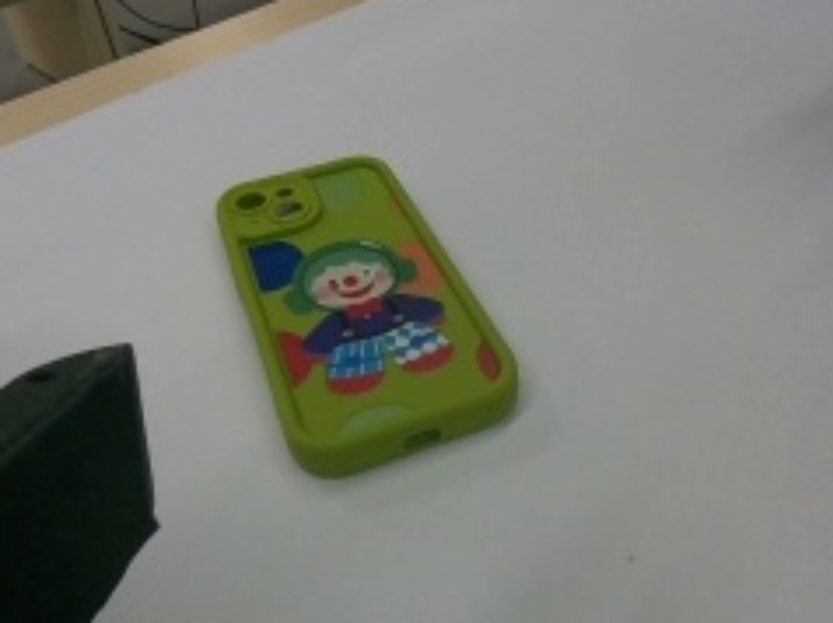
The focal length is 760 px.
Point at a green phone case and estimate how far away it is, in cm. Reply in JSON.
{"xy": [390, 365], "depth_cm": 25.5}
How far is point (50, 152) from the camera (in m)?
0.387
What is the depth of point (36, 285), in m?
0.312
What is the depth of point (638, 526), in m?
0.225
